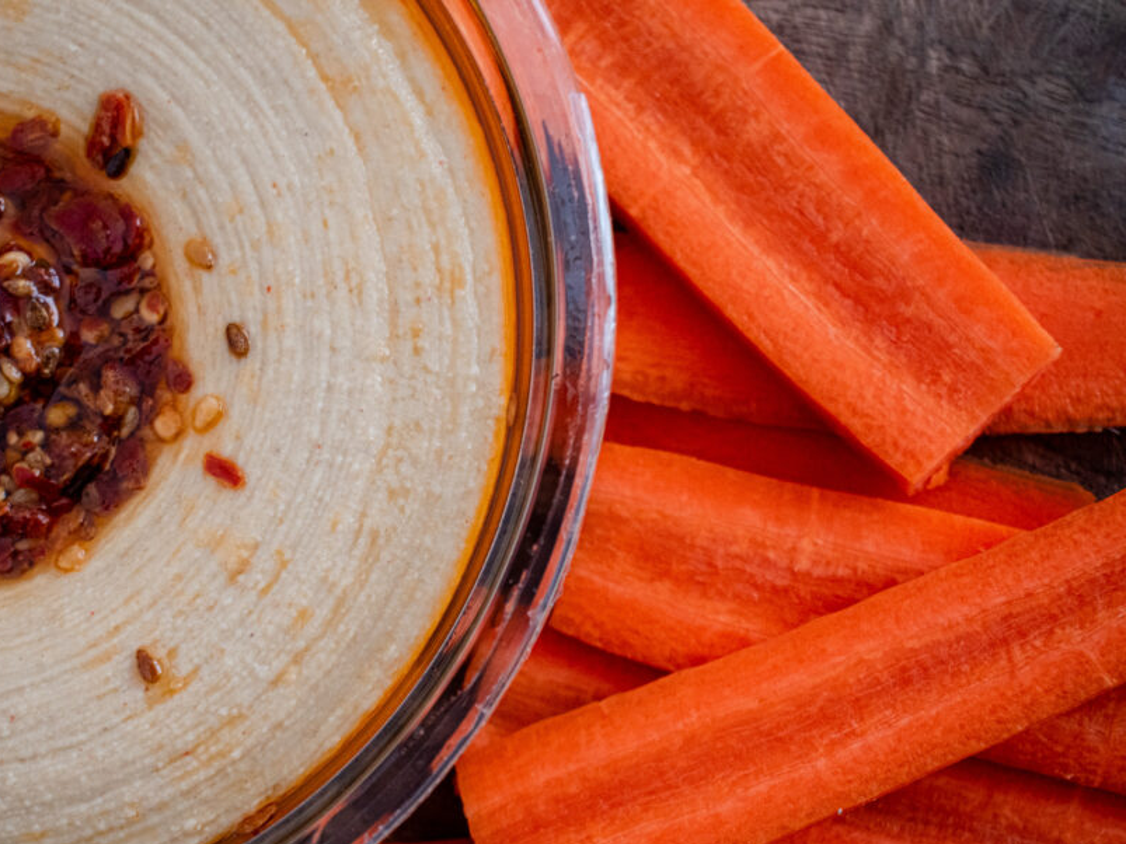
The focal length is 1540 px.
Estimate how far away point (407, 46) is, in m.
0.175
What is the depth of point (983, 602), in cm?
19.2
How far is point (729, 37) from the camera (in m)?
0.193
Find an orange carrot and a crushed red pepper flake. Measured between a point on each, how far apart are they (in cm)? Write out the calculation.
Orange carrot: at (840, 464), depth ≈ 20.8 cm
Crushed red pepper flake: at (114, 133), depth ≈ 17.5 cm
Gap in the image plane ≈ 9.9 cm
Depth gap = 20.8 - 17.5 = 3.3 cm
Total distance = √(gap in the image plane² + depth gap²) = √(9.9² + 3.3²) = 10.4 cm
